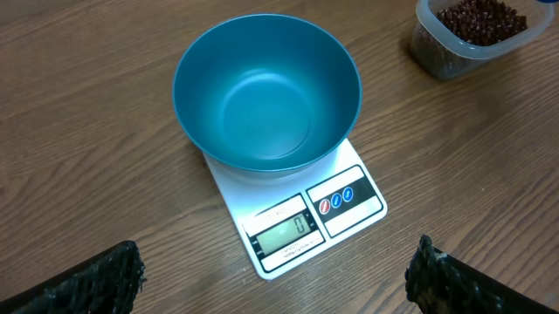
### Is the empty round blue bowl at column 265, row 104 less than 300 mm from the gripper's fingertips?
Yes.

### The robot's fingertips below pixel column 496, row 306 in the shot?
No.

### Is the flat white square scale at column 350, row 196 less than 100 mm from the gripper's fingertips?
No.

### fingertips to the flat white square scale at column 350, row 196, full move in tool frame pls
Right 74 mm; down 97 mm; forward 180 mm.

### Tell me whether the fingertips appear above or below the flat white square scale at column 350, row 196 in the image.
Below.

